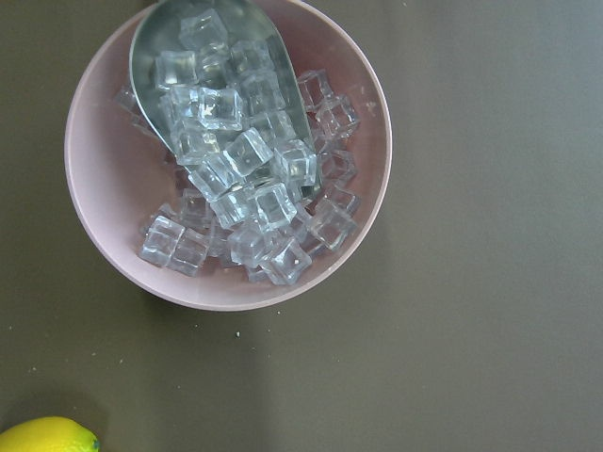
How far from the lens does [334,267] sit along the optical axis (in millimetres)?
260

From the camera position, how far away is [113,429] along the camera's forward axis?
1.163ft

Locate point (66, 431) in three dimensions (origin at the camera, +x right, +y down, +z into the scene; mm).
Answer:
(-175, 154, 322)

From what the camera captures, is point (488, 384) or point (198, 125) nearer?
point (198, 125)

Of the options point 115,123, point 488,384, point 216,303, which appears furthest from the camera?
point 488,384

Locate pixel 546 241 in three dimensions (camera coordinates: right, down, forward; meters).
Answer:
(0.197, 0.014, 0.351)

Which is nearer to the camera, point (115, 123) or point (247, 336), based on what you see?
point (115, 123)

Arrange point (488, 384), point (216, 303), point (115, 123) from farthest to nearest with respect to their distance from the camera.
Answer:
point (488, 384) > point (115, 123) > point (216, 303)

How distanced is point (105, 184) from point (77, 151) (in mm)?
28

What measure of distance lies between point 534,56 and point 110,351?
425 mm

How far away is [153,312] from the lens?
358mm

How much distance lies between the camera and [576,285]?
1.147ft

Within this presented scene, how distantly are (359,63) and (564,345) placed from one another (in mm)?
274

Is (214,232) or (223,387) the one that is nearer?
(214,232)

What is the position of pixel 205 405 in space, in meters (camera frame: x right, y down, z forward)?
(-0.079, 0.147, 0.354)

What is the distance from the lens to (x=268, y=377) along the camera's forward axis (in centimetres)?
35.3

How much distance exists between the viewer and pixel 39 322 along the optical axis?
36.0 cm

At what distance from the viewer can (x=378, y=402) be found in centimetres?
35.0

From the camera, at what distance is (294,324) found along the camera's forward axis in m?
0.354

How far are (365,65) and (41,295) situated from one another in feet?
1.029

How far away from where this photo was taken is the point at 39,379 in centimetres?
35.8

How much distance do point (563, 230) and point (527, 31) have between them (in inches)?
6.55

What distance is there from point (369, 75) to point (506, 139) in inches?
6.14
